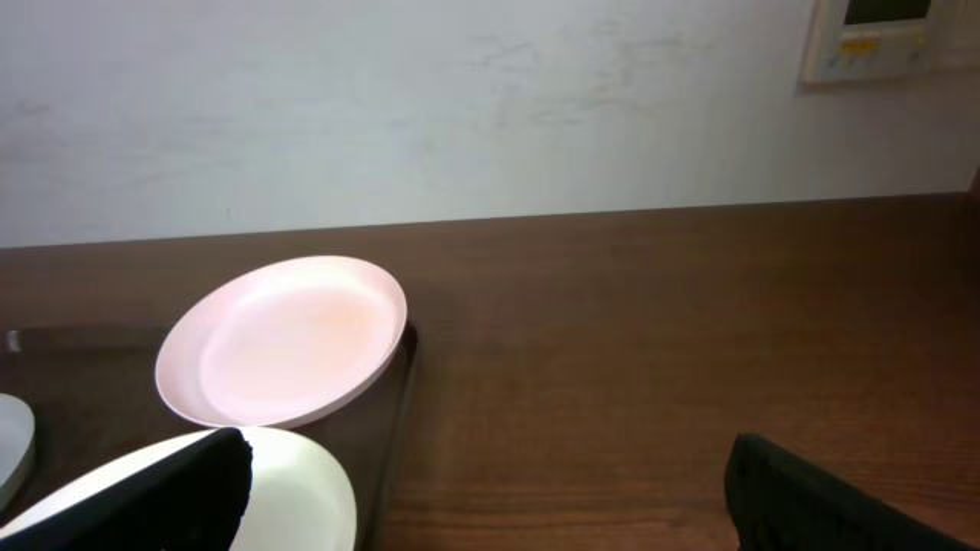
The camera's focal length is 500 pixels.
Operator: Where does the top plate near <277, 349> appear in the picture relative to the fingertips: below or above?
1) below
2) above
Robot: 2)
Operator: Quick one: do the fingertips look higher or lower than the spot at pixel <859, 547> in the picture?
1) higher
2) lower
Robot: 1)
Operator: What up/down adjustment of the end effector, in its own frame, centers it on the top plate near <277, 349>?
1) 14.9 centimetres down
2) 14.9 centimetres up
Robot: 1)
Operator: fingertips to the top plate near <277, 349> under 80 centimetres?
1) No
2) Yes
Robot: 2)
